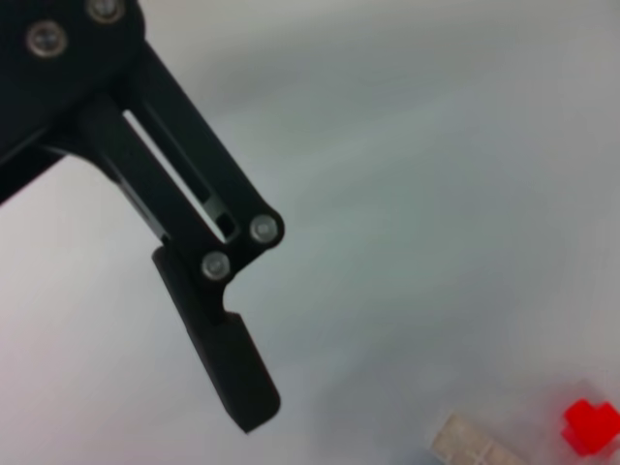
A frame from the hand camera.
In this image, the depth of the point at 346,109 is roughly 10.2 inches.
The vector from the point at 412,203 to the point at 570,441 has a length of 4.1 inches.
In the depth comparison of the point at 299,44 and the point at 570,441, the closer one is the point at 570,441.
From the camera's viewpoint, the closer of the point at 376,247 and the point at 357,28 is the point at 376,247.
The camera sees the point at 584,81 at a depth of 9.9 inches.
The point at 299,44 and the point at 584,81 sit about 4.9 inches from each other.
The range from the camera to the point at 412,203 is 9.5 inches.
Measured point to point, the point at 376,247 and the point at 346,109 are 2.6 inches apart.
